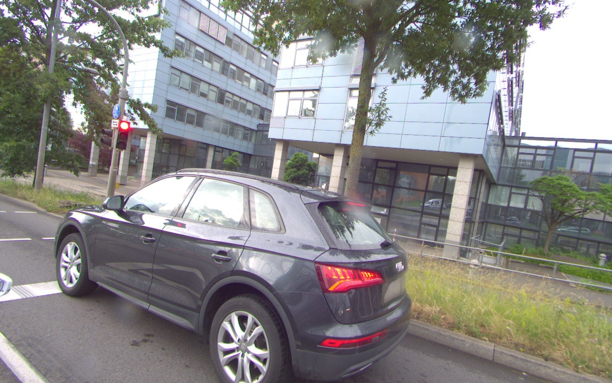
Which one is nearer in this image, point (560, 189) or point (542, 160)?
point (560, 189)

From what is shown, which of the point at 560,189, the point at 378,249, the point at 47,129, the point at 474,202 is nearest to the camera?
the point at 378,249

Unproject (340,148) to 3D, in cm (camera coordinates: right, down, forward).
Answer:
(211, -319, 2029)

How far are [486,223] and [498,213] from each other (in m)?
1.30

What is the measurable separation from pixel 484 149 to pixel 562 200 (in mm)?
7098

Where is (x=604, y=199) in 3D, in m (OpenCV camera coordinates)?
(16.07, -0.04, 17.03)

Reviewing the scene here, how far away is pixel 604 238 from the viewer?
947 inches

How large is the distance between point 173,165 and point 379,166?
2716cm

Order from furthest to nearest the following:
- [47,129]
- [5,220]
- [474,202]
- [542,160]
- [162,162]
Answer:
1. [162,162]
2. [542,160]
3. [474,202]
4. [47,129]
5. [5,220]

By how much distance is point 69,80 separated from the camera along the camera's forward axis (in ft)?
38.7

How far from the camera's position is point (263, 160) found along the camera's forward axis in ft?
154

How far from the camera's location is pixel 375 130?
617 cm

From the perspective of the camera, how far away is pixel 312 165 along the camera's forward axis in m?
31.5

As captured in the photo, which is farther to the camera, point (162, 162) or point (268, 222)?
point (162, 162)

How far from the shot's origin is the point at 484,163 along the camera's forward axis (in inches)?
718

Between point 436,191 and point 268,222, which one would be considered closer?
point 268,222

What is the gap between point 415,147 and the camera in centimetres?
1713

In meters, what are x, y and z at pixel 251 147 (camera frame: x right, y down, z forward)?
(-7.87, -7.10, 43.94)

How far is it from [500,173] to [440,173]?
6529 mm

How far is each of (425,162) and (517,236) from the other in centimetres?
1243

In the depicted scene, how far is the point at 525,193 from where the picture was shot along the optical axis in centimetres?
2697

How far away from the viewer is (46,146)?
12.1 metres

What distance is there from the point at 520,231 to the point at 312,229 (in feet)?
101
